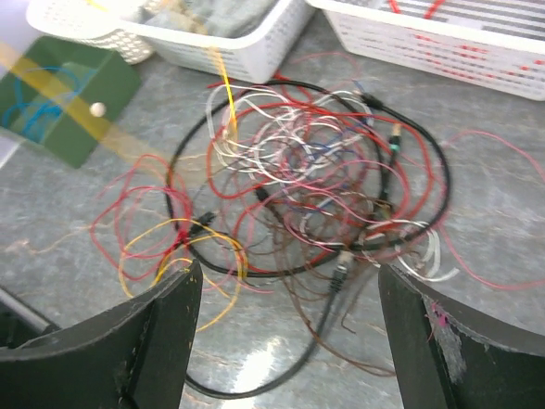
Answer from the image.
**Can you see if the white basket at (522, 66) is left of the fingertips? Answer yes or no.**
No

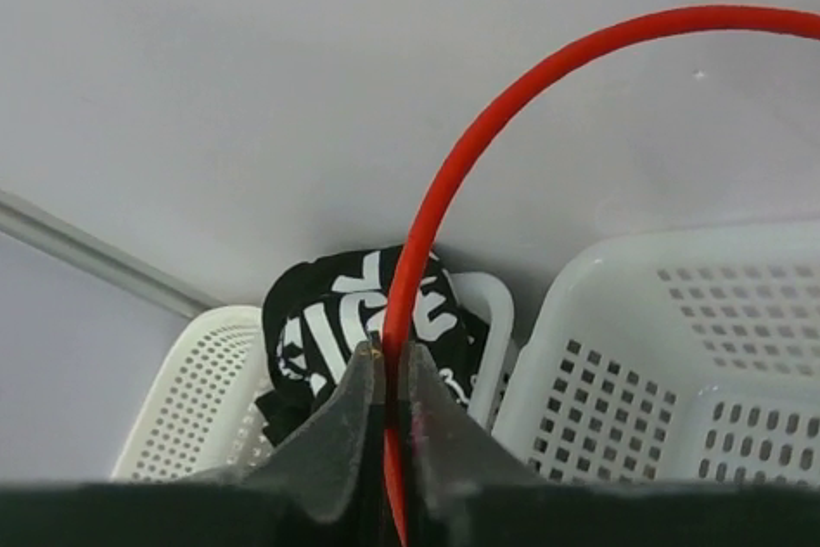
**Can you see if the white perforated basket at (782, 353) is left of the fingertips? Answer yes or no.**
No

